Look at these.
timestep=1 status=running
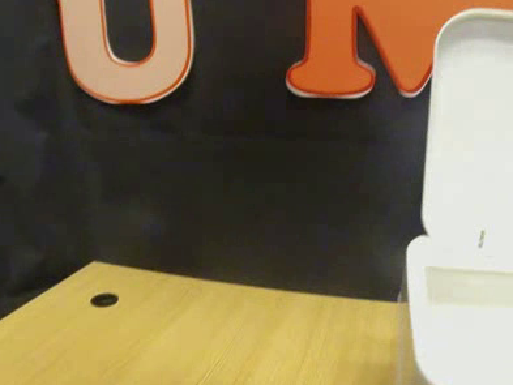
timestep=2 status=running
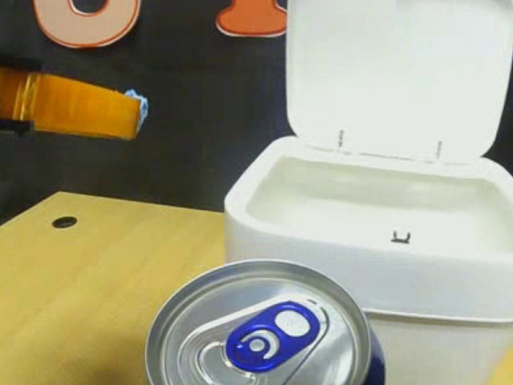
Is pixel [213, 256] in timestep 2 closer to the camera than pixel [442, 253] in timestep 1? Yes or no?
No.
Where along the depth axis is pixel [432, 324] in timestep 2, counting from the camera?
19.9 cm.
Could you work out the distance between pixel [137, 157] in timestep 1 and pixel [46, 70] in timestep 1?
26.1 cm.
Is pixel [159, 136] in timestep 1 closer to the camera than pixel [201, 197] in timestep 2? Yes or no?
Yes.
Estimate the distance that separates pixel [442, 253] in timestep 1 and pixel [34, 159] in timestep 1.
70.1 cm.
